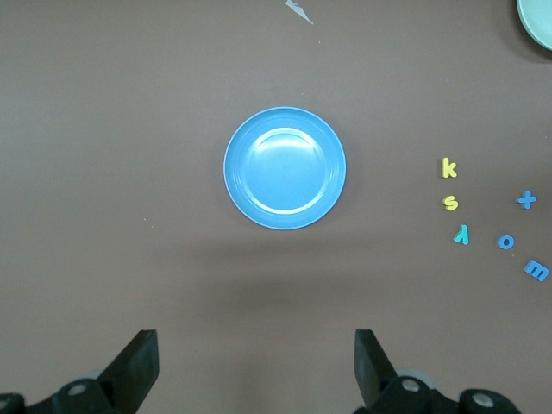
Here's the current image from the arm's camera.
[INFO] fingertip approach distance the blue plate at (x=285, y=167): 15.8 in
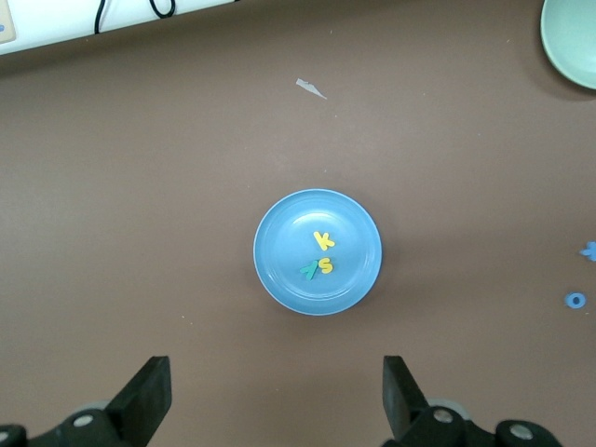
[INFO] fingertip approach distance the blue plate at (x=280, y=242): 16.3 in
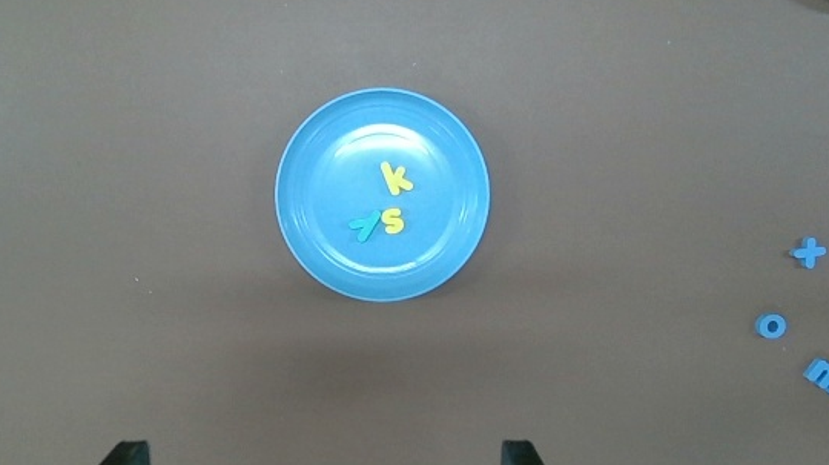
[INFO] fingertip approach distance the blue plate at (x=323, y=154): 16.0 in
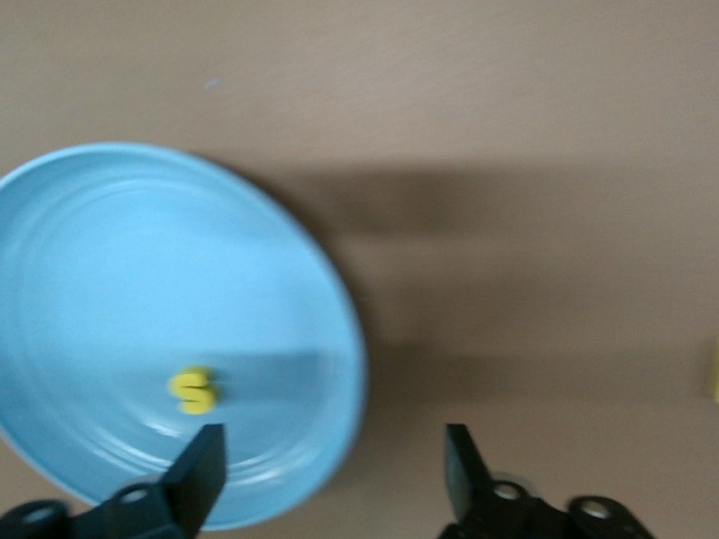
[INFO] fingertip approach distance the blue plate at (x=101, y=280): 1.9 in
